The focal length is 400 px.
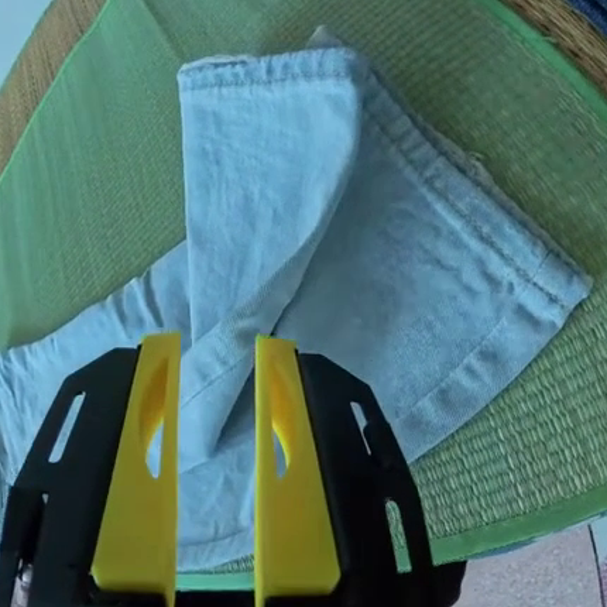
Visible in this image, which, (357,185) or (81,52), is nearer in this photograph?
(357,185)

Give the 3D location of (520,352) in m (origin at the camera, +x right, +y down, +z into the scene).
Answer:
(0.135, 0.026, 0.230)

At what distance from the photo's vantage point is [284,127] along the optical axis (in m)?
0.266

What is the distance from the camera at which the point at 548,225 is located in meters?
0.231

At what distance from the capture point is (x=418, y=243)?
0.268 metres

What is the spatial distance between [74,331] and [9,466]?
38.7 centimetres

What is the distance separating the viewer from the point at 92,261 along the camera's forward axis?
483mm

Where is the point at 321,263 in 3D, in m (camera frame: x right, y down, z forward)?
(0.013, -0.030, 0.300)

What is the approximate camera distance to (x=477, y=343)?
0.245m

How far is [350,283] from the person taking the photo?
0.290m

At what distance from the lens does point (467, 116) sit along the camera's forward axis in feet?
0.857

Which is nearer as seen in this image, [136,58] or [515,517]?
[515,517]

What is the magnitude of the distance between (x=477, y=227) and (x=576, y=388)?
0.116m

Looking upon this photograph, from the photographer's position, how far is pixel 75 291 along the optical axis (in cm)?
50.5

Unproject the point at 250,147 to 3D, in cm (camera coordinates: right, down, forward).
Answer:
(-3.7, -11.8, 28.9)

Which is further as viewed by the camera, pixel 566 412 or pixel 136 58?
pixel 136 58

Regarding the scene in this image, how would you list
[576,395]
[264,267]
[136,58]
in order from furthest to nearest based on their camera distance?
[136,58] > [264,267] > [576,395]

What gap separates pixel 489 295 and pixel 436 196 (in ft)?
0.240

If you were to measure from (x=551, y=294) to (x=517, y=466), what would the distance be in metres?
0.106

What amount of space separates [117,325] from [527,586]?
3.467 ft

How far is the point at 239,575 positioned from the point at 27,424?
48.4 cm

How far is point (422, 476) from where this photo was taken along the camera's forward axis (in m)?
0.250

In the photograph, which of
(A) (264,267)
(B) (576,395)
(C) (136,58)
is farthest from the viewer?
(C) (136,58)
